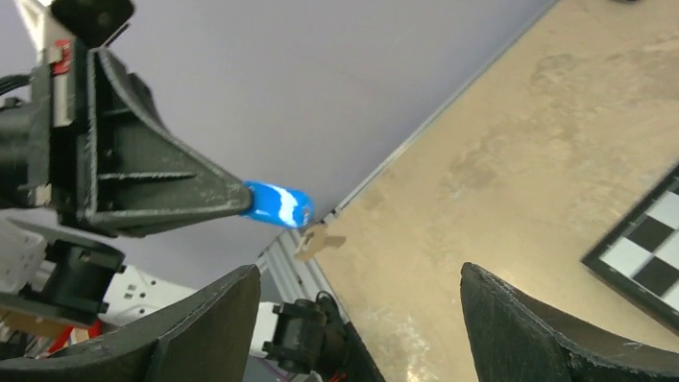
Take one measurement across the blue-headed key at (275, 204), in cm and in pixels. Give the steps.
Real span ≈ 3.5 cm
Endpoints: (253, 200), (313, 213)
Apparent span = √((313 − 253)² + (213 − 200)²) = 61 px
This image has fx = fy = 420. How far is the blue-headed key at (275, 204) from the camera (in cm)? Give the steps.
Depth = focal length × real span ÷ apparent span = 420 × 3.5 ÷ 61 = 24.1 cm
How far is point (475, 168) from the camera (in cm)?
65.8
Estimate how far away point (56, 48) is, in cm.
22.1
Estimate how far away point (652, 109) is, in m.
0.54
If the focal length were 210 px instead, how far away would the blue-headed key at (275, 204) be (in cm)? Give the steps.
Depth = focal length × real span ÷ apparent span = 210 × 3.5 ÷ 61 = 12.0 cm
